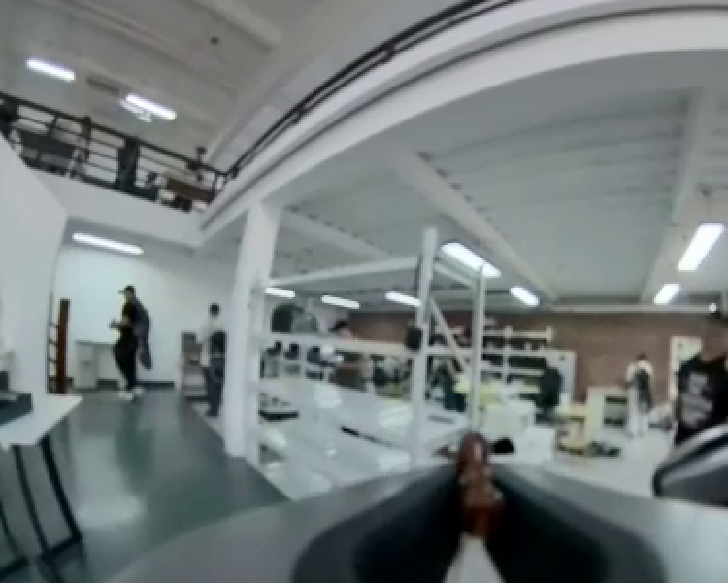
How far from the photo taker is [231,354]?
2751 mm

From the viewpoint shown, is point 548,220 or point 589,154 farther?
point 548,220

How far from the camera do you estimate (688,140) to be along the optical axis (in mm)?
942

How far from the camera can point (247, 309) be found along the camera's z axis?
279.5 cm

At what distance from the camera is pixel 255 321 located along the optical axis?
9.234 feet

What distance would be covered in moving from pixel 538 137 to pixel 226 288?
573.4 centimetres

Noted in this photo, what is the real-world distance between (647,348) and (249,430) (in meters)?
6.612

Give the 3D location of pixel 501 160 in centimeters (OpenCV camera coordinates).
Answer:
(99.3, -105.0, 200.1)

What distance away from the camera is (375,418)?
1.601 meters

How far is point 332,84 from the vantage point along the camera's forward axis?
283.2cm

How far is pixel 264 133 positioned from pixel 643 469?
6.704 m

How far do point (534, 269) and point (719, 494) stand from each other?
474.1 centimetres

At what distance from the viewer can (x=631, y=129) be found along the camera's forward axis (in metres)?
1.224

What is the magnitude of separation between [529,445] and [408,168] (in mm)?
2277

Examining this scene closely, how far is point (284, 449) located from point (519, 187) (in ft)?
9.429

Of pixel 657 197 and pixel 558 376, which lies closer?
pixel 657 197

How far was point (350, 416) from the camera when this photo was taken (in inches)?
63.80

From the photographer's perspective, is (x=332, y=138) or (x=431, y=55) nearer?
(x=431, y=55)

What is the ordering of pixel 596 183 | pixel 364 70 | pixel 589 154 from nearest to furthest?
pixel 589 154 → pixel 596 183 → pixel 364 70

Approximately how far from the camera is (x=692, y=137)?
87.0cm

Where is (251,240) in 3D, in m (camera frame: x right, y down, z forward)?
(-1.067, -0.483, 2.866)

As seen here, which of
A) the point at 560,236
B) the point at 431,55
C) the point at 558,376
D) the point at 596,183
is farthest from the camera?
the point at 558,376

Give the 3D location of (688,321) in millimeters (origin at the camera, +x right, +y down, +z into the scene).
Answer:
(6064, 432, 3310)
